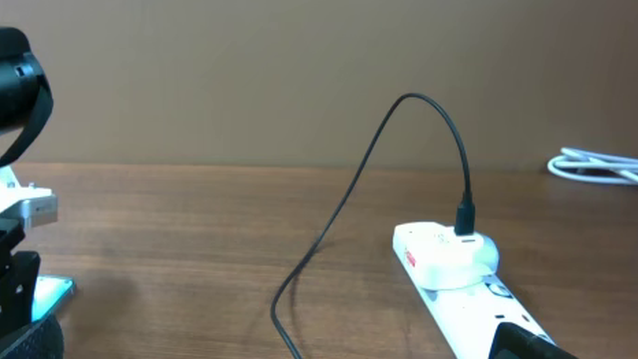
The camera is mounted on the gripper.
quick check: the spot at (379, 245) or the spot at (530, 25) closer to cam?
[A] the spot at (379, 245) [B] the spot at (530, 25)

[A]

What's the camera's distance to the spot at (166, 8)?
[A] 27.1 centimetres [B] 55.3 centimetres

[B]

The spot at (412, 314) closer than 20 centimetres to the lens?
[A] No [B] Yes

[A]

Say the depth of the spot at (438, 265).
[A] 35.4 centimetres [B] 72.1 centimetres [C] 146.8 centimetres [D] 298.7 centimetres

[A]

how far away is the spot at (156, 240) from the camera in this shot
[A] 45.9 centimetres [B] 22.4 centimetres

[A]

